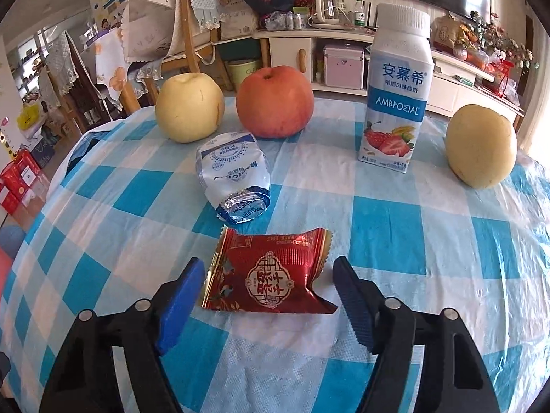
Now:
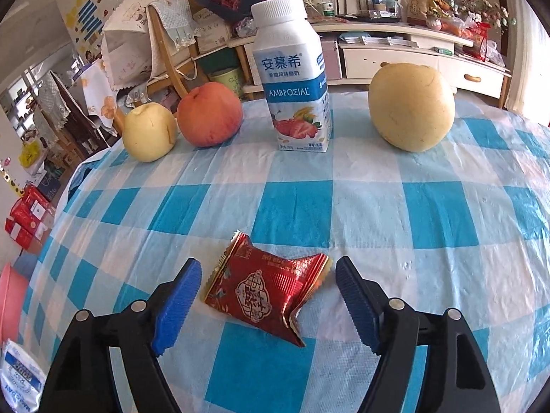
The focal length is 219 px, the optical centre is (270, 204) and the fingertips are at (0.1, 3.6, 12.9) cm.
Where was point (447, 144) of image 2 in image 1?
[496, 185]
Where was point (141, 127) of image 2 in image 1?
[186, 98]
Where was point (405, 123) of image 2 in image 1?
[484, 163]
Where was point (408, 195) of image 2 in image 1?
[476, 229]
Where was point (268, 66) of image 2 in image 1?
[389, 72]
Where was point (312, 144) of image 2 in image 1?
[398, 163]
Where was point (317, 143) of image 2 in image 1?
[403, 163]
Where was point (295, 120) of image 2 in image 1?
[392, 135]
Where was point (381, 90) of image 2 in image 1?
[468, 130]
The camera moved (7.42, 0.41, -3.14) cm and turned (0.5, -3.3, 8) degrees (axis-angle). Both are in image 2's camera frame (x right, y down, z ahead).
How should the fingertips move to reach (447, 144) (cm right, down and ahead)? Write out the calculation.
In image 1: (496, 185)
Lens distortion: too large to triangulate
Depth: about 15.5 cm
Right of the camera: about 17.2 cm
Down from the camera: about -5.8 cm
From the fingertips = (right, down, depth) - fingertips = (17.2, -5.8, 15.5) - (0.1, 3.6, 12.9) = (17.1, -9.4, 2.6) cm
Between the fingers? no
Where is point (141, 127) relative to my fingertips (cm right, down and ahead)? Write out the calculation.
In image 1: (186, 98)
Lens distortion: too large to triangulate
Depth: about 22.2 cm
Right of the camera: about -15.8 cm
Down from the camera: about -9.4 cm
From the fingertips = (right, down, depth) - fingertips = (-15.8, -9.4, 22.2) - (0.1, 3.6, 12.9) = (-15.9, -13.0, 9.3) cm
Between the fingers? no
